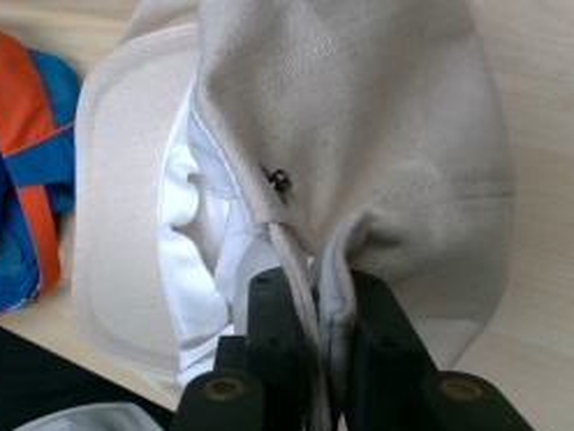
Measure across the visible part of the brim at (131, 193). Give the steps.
Actual size ~ 17.7 cm
Opposite edges: (122, 364), (140, 38)
Size in pixels = sqrt((140 - 122)**2 + (364 - 38)**2) = 326 px
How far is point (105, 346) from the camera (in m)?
0.299
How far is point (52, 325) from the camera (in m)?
0.345
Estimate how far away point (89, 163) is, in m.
0.268
